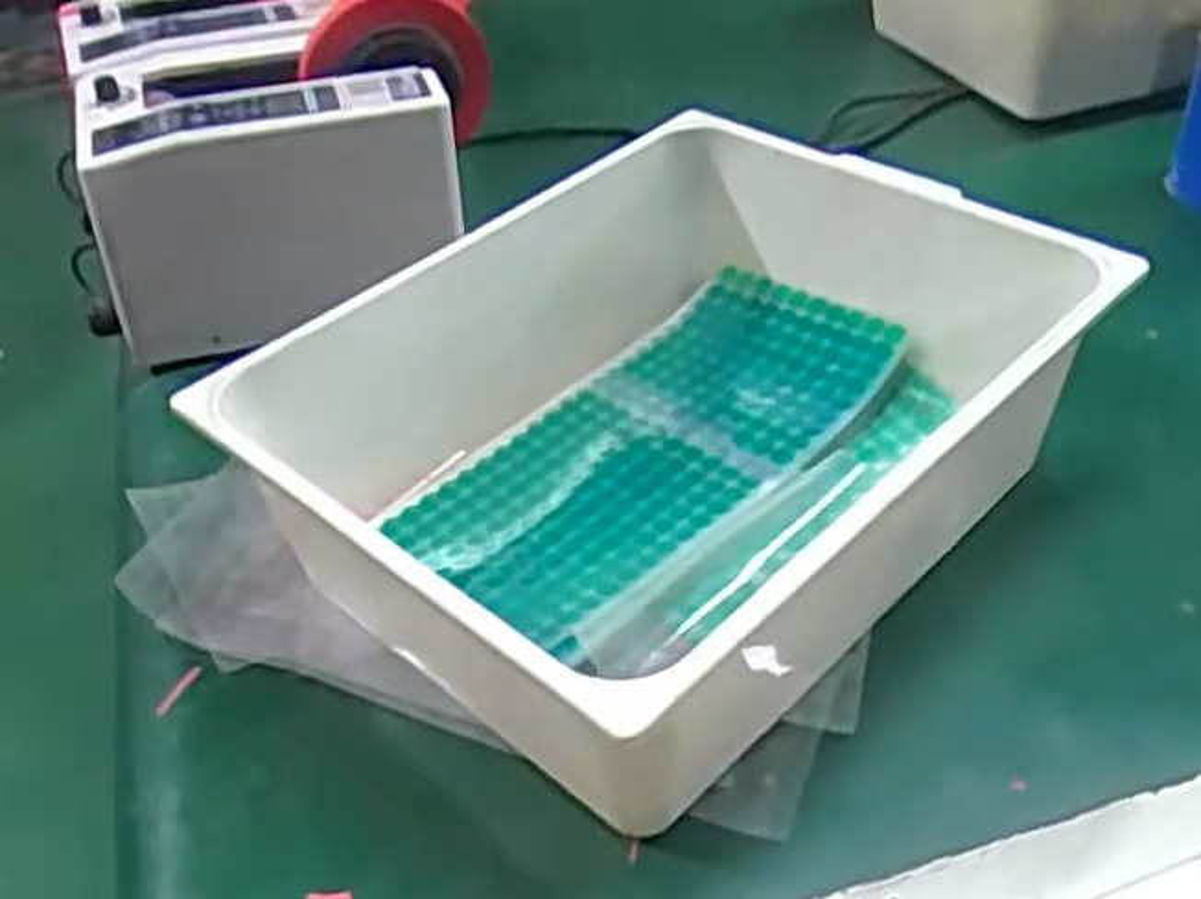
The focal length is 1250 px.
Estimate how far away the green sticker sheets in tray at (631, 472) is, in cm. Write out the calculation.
Edge pixels: (496, 617), (901, 324)
True size ≈ 26.2 cm
Size in the image = √((901 - 496)² + (617 - 324)²) = 500 px
Distance from the camera = focal length × true size / size in the image = 1250 × 26.2 / 500 = 65.5 cm
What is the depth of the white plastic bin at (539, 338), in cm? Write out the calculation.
Edge pixels: (579, 804), (1139, 257)
True size ≈ 37.7 cm
Size in the image = √((1139 - 579)² + (804 - 257)²) = 783 px
Distance from the camera = focal length × true size / size in the image = 1250 × 37.7 / 783 = 60.2 cm
